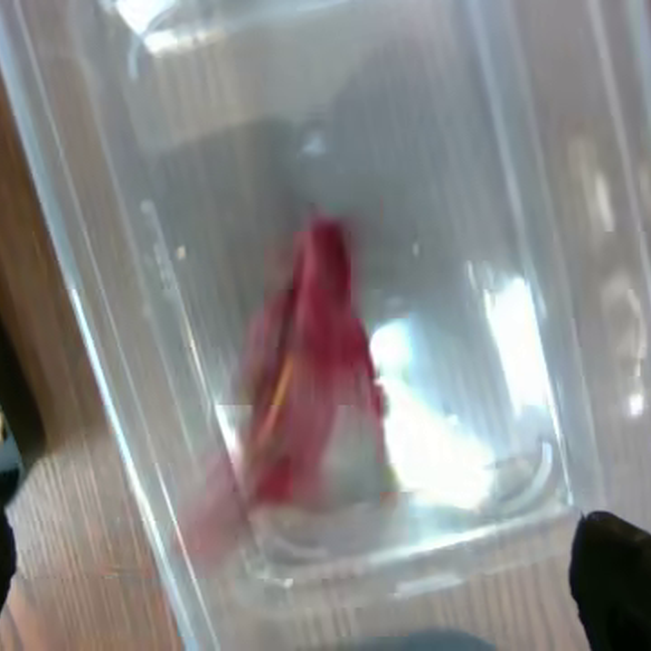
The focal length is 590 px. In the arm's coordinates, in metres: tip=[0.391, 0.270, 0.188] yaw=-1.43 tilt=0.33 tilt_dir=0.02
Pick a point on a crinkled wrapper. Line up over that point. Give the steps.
Crinkled wrapper: pixel (311, 387)
Where the gripper would land: (277, 345)
Error right in the picture ≈ 0.017 m
Error up in the picture ≈ -0.021 m
Picture right, in the arm's axes = (cos(yaw), sin(yaw)) = (cos(-1.43), sin(-1.43)) = (0.140, -0.990)
Picture up, in the arm's axes = (-sin(yaw), cos(yaw)) = (0.990, 0.140)
Move = error right · picture right + error up · picture up = 0.017 · (0.140, -0.990) + (-0.021) · (0.990, 0.140) = (-0.018, -0.020) m
New position = tip + move = (0.391, 0.270) + (-0.018, -0.020) = (0.373, 0.250) m
Length of the move = √((-0.018)² + (-0.020)²) = 0.027 m
Already lined up (within 0.02 m)? 0.027 ≥ 0.02, so no
